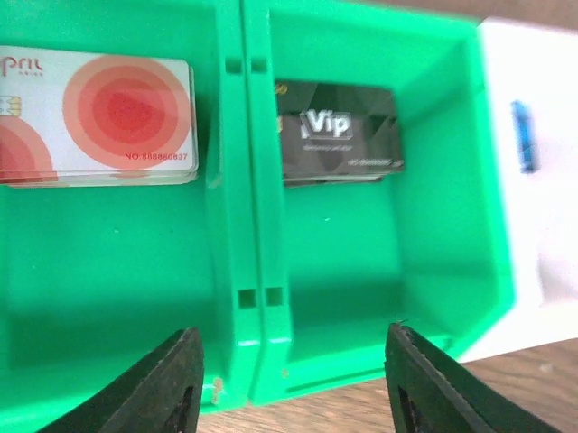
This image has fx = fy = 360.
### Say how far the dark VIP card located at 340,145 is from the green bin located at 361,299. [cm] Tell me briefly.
It comes to 9.6 centimetres.

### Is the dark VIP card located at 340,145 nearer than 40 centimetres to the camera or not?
yes

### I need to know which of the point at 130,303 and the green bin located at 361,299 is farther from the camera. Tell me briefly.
I'd go with the green bin located at 361,299.

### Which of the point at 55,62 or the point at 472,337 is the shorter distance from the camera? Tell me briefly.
It's the point at 55,62.

